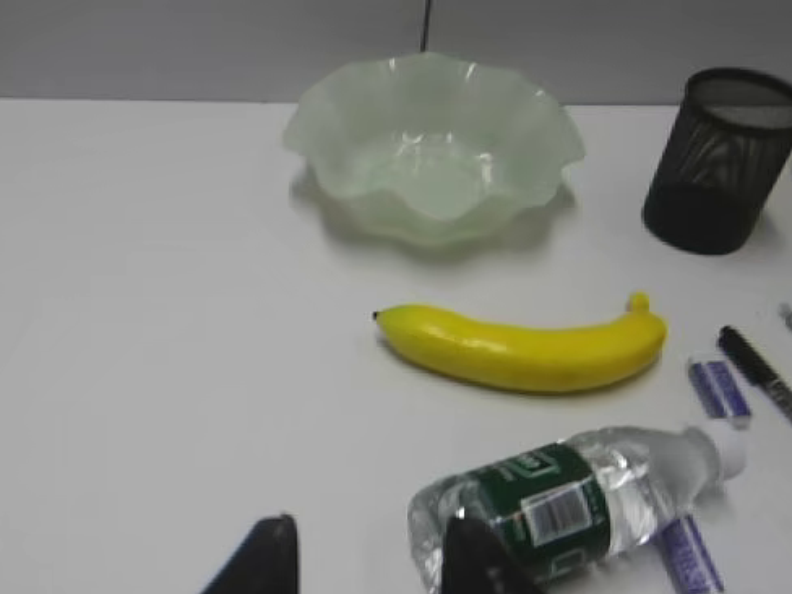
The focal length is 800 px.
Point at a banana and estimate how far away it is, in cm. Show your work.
Location: (482, 352)
Endpoints: (400, 353), (664, 339)
Size in the image = √((664 - 400)² + (353 - 339)²) = 264 px
True size ≈ 16.0 cm
Depth = focal length × true size / size in the image = 800 × 16.0 / 264 = 48.5 cm
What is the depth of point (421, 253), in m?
0.566
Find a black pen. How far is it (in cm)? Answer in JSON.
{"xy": [734, 344], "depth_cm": 50.5}
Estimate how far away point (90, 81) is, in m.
0.681
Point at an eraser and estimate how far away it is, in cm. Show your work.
Location: (684, 552)
Endpoints: (671, 578), (712, 561)
Size in the image = √((712 - 671)² + (578 - 561)²) = 44 px
True size ≈ 2.1 cm
Depth = focal length × true size / size in the image = 800 × 2.1 / 44 = 38.2 cm
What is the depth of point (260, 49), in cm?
66.9
